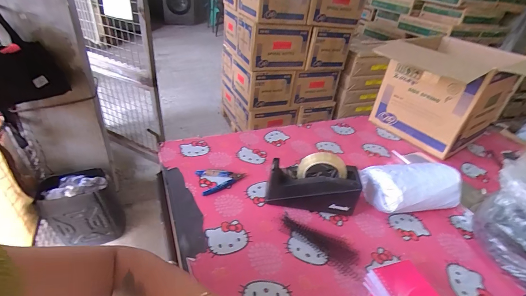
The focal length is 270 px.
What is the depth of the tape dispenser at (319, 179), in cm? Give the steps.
Edges: (270, 173), (361, 188)
Real size across the line of sight ≈ 20.7 cm
Size in the image = √((361 − 270)² + (188 − 173)²) = 92 px
Depth = focal length × real size ÷ size in the image = 270 × 20.7 ÷ 92 = 60.8 cm
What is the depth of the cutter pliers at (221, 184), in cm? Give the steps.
Edges: (203, 191), (243, 178)
Real size across the line of sight ≈ 10.1 cm
Size in the image = √((243 − 203)² + (191 − 178)²) = 42 px
Depth = focal length × real size ÷ size in the image = 270 × 10.1 ÷ 42 = 64.9 cm
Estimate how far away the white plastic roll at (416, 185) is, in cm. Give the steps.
Edges: (362, 190), (461, 185)
Real size across the line of sight ≈ 23.2 cm
Size in the image = √((461 − 362)² + (190 − 185)²) = 99 px
Depth = focal length × real size ÷ size in the image = 270 × 23.2 ÷ 99 = 63.3 cm
